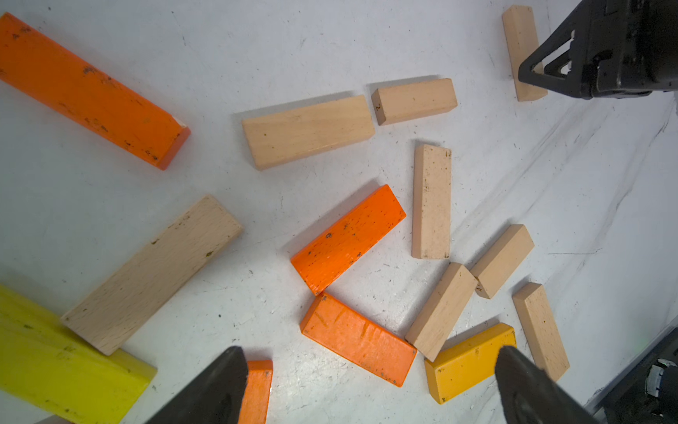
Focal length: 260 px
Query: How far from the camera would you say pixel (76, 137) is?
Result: around 160 mm
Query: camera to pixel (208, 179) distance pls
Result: around 178 mm
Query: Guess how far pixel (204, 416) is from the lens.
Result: around 78 mm
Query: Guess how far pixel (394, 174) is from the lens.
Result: around 217 mm
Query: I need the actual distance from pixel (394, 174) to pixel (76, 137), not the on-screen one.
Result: around 201 mm
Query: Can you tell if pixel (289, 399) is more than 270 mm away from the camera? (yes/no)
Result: no
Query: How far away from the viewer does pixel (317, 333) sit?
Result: around 180 mm
